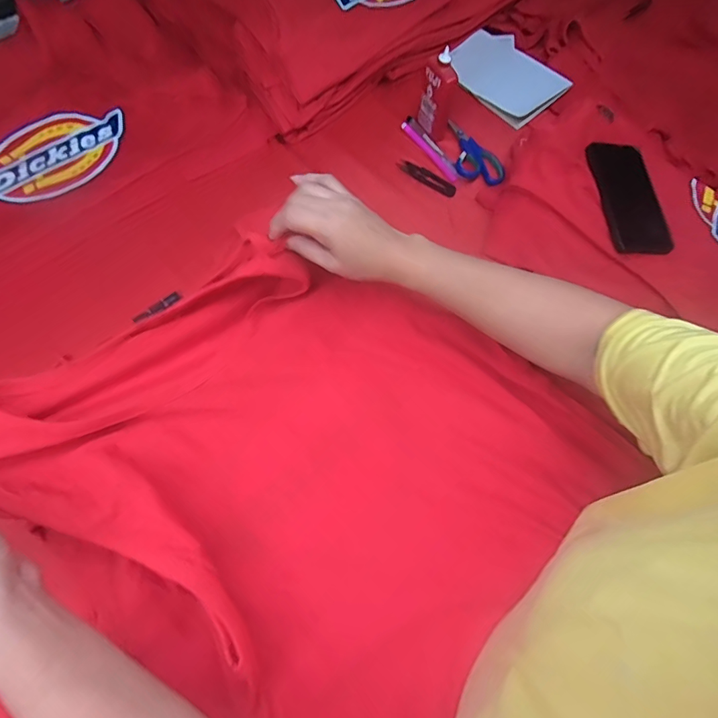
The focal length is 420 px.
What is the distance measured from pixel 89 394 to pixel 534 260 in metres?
0.527

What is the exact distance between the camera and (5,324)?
0.501 metres

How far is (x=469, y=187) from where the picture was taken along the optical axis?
23.92 inches

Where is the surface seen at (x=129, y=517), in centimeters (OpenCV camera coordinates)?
(-19.3, 13.4, 35.1)

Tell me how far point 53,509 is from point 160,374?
0.458ft

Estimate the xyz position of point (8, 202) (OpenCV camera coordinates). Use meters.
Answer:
(-0.462, -0.206, 0.549)

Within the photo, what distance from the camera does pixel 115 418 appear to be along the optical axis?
37.5 centimetres

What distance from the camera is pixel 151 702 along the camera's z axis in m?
0.271

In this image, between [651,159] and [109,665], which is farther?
[651,159]

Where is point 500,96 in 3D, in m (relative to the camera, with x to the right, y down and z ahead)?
(0.233, -0.430, 0.684)

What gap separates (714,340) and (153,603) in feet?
1.546

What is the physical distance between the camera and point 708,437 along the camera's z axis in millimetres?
247

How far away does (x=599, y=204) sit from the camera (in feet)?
1.755

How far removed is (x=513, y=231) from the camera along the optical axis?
550 mm

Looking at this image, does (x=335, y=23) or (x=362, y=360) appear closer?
(x=362, y=360)

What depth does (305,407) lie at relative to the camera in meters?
0.442

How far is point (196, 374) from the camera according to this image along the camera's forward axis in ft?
1.386

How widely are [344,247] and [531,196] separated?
30.6 cm

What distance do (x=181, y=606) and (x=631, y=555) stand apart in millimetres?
349

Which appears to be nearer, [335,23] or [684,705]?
[684,705]

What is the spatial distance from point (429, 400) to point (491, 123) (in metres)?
0.514

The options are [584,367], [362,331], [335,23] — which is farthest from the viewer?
[335,23]

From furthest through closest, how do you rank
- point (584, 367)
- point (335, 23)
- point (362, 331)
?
point (335, 23), point (362, 331), point (584, 367)
